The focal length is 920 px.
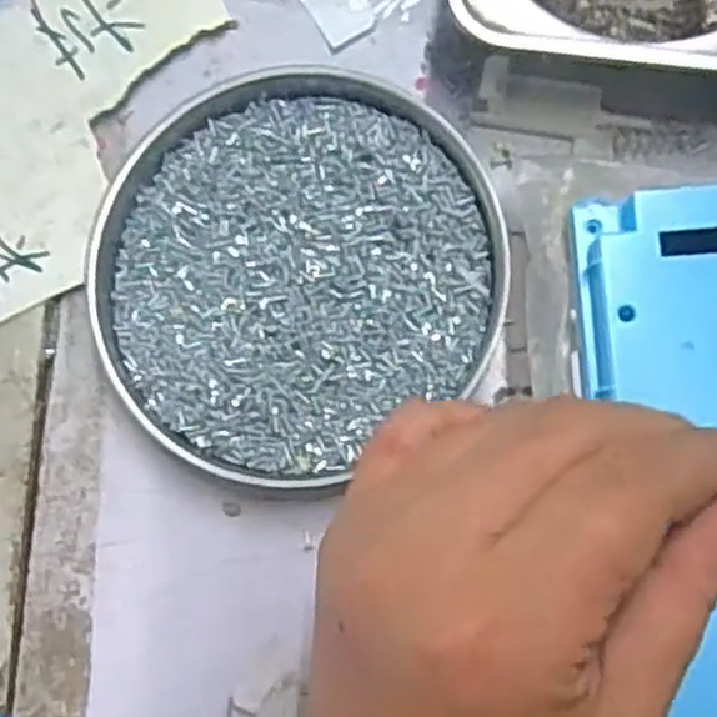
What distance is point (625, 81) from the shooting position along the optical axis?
0.317 meters

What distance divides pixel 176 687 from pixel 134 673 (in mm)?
16

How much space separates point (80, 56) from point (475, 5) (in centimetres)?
14.6

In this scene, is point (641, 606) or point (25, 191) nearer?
point (641, 606)

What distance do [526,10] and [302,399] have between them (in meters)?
0.142

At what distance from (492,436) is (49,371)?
0.648ft

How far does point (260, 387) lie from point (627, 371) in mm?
122

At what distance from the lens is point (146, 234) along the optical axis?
323 millimetres

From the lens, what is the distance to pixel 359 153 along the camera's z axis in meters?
0.318

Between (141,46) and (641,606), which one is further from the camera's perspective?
(141,46)

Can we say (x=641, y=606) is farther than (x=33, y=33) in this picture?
No

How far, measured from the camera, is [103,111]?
33.9 cm

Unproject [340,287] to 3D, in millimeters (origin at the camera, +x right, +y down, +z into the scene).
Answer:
(-6, -24, 317)

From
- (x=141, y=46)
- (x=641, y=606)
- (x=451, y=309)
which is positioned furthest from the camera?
(x=141, y=46)

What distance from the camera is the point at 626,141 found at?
0.320 meters

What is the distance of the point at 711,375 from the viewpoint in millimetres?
250

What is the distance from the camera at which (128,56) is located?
34.1 cm

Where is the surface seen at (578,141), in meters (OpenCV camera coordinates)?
(0.075, -0.074, 0.320)

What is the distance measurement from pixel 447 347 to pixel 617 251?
71 mm

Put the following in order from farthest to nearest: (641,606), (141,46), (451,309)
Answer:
1. (141,46)
2. (451,309)
3. (641,606)

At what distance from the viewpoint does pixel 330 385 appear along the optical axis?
312 mm

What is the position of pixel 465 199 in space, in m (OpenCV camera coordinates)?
(0.035, -0.053, 0.310)

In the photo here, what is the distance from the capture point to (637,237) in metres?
0.257
